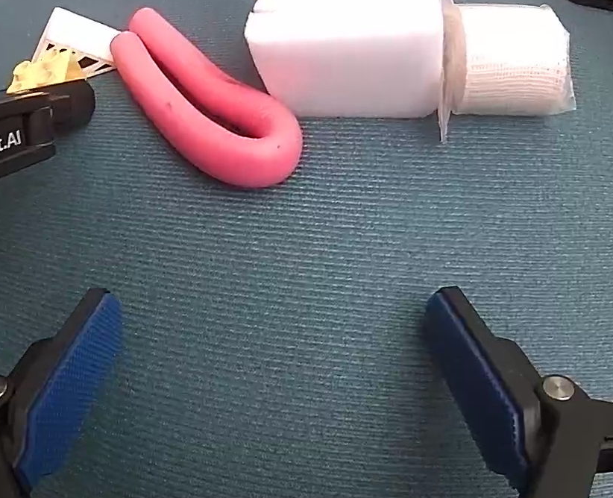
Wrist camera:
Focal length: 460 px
[request] how far away is pixel (444, 313) from the camera in this shot
[inches]
[reply] 4.3 inches
[request] So how far away from us is pixel (102, 399) in this picture? [inches]
[reply] 4.6 inches
[request] Which of the pink tube located at (218, 106) and pixel (144, 475) is the camera farther from?
[reply] The pink tube located at (218, 106)
[request] From this vantage point, how far off is the white foam pack located at (353, 54)? [inches]
[reply] 5.5 inches
[request] Between the pink tube located at (218, 106) and the white foam pack located at (353, 54), how far is it? [inches]
[reply] 2.0 inches
[request] What's the distance to pixel (246, 476) from the camera position? [inches]
[reply] 4.2 inches
